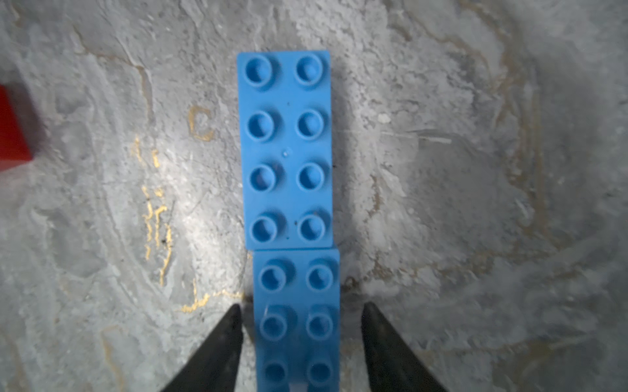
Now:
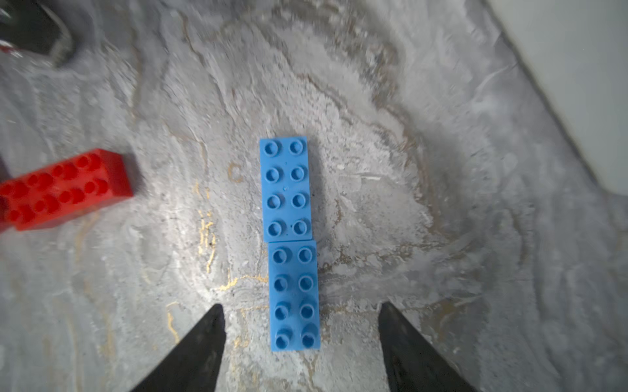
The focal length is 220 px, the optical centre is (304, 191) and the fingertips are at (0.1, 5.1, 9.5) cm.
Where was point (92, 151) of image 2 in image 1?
out of view
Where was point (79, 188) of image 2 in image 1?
out of view
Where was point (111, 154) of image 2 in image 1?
out of view
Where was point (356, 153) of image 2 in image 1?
[414, 94]
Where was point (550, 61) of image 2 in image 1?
out of view
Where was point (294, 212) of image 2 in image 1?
[301, 197]
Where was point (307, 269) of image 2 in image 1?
[323, 299]
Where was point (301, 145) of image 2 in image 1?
[319, 65]
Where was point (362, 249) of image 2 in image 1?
[411, 258]
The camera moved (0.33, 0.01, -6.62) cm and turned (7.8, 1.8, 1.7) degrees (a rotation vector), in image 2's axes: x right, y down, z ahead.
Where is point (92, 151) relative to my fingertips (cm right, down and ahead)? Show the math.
Match in image 1: out of view, so can't triangulate
Depth ≈ 14.2 cm
Right of the camera ≈ -13.7 cm
Down from the camera ≈ -2.4 cm
From the fingertips = (right, down, depth) - fingertips = (-13.7, -2.4, 14.2) - (0.1, 5.1, 9.5) = (-13.8, -7.5, 4.7) cm
Is that point where the fingertips would close? no
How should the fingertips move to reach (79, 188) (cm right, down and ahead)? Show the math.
Match in image 1: out of view, so can't triangulate
Depth ≈ 14.4 cm
Right of the camera = (x - centre x) · depth / focal length = (79 - 304) · 14.4 / 220 = -14.7 cm
Down from the camera = (y - centre y) · depth / focal length = (188 - 191) · 14.4 / 220 = -0.2 cm
From the fingertips = (right, down, depth) - fingertips = (-14.7, -0.2, 14.4) - (0.1, 5.1, 9.5) = (-14.8, -5.3, 4.9) cm
Is that point where the fingertips would close? no
